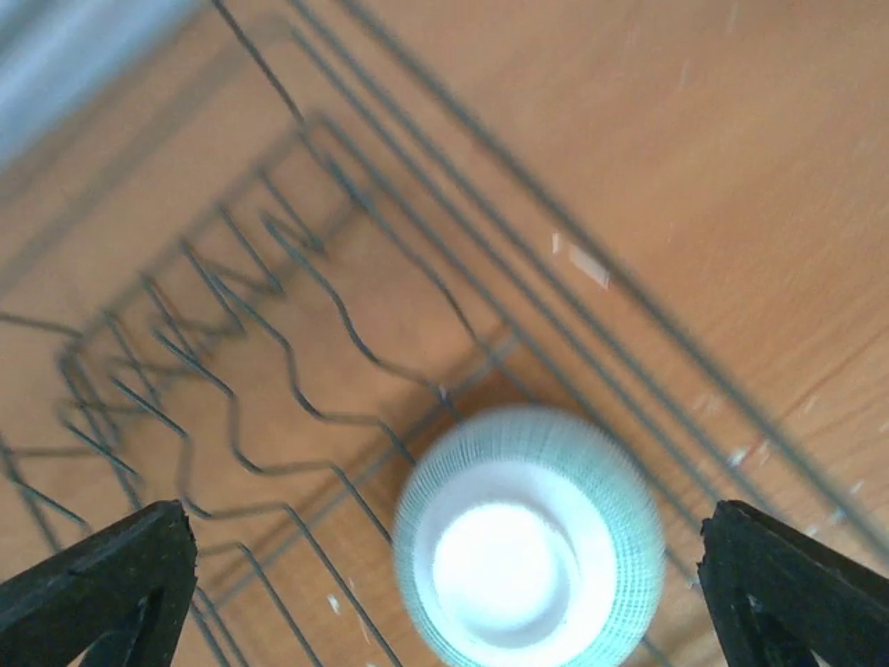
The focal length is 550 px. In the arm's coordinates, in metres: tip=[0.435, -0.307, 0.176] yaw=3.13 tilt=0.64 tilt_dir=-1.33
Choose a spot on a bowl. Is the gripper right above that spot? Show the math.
Bowl: at (529, 538)
Spot straight below the gripper: (499, 487)
Error right in the picture: about 0.009 m
Error up in the picture: about -0.016 m
Picture right, in the arm's axes = (cos(yaw), sin(yaw)) = (cos(3.13), sin(3.13)) = (-1.000, 0.012)
Picture up, in the arm's axes = (-sin(yaw), cos(yaw)) = (-0.012, -1.000)
Move = error right * picture right + error up * picture up = 0.009 * (-1.000, 0.012) + (-0.016) * (-0.012, -1.000) = (-0.009, 0.016) m
Goal = tip + move = (0.435, -0.307) + (-0.009, 0.016) = (0.426, -0.291) m
Length of the move = sqrt((-0.009)^2 + 0.016^2) = 0.018 m
Lined up (within 0.02 m)? 0.018 < 0.02, so yes
